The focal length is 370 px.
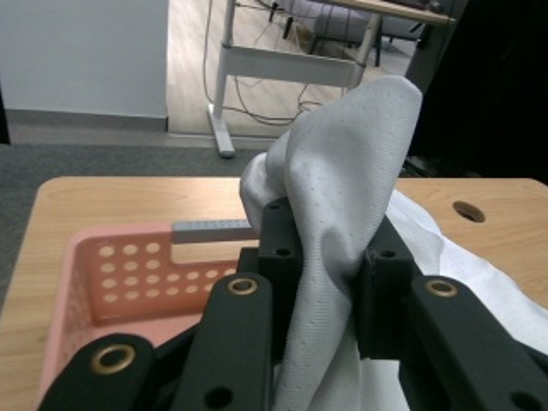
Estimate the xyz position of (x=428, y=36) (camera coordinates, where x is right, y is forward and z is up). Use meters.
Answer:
(0.827, 1.938, 0.900)

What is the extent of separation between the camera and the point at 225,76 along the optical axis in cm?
179.9

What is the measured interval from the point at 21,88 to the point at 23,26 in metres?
0.24

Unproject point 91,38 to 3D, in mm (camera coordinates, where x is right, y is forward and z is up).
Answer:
(-702, 1441, 644)

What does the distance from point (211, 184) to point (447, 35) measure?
139.8 cm

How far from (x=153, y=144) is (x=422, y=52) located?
1508 mm

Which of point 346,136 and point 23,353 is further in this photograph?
point 23,353

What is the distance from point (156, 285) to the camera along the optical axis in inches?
11.13

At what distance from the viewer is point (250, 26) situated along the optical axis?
3260mm

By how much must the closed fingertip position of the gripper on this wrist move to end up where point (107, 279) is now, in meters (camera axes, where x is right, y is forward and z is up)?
(-0.133, 0.154, -0.046)

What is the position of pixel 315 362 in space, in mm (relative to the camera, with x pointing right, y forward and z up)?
(9, 77, -33)

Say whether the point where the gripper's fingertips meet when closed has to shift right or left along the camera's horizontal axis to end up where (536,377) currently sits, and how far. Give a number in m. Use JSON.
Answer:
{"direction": "right", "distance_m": 0.021}

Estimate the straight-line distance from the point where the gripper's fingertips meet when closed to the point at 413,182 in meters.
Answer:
0.50

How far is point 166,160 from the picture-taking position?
5.254ft

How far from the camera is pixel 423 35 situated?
198.7 cm

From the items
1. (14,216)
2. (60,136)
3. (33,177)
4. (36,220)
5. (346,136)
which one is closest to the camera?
(346,136)

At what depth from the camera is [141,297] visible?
284mm

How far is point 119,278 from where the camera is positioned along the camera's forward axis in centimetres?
26.9

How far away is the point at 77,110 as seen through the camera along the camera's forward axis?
5.243 feet

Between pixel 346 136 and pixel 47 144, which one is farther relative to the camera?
pixel 47 144

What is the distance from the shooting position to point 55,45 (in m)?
1.42

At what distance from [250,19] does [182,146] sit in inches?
89.94

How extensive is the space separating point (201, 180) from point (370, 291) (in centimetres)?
39.8

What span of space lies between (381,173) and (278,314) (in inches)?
1.55

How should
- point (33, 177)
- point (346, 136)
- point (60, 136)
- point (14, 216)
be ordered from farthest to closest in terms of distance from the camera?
point (60, 136)
point (33, 177)
point (14, 216)
point (346, 136)

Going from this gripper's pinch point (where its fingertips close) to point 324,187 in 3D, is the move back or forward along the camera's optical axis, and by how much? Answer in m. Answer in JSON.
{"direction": "back", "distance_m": 0.027}

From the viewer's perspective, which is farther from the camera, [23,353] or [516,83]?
[516,83]
